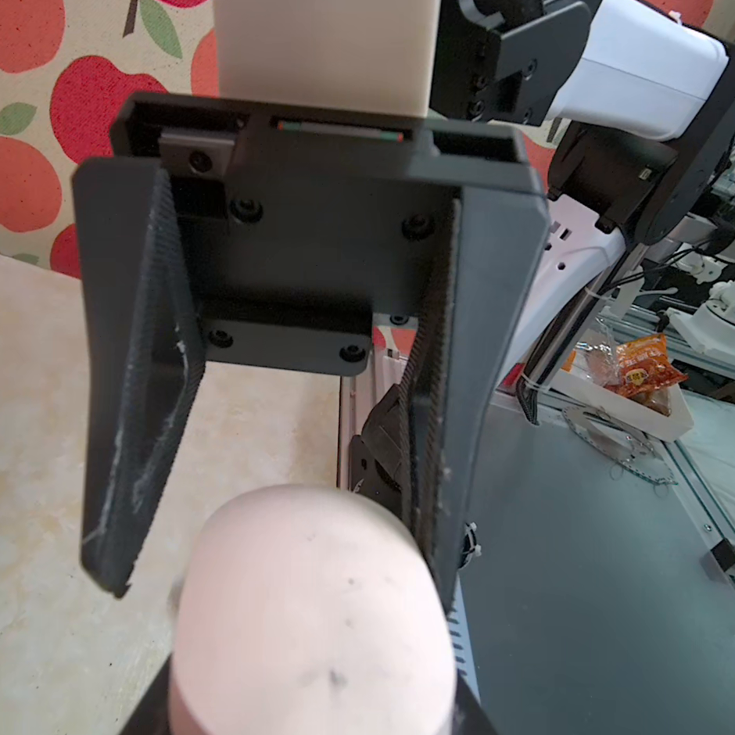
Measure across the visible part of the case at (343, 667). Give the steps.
True size ≈ 3.9 cm
Endpoints: (171, 667), (455, 667)
Size in pixels = 455 - 171 = 284 px
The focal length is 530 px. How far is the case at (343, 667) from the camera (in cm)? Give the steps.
Distance from the camera = focal length · true size / size in pixels = 530 · 3.9 / 284 = 7.3 cm
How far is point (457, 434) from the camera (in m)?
0.10
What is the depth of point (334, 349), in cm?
13.6
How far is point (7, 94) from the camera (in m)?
0.67
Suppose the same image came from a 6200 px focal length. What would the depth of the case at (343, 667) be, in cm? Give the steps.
Distance from the camera = focal length · true size / size in pixels = 6200 · 3.9 / 284 = 85.1 cm
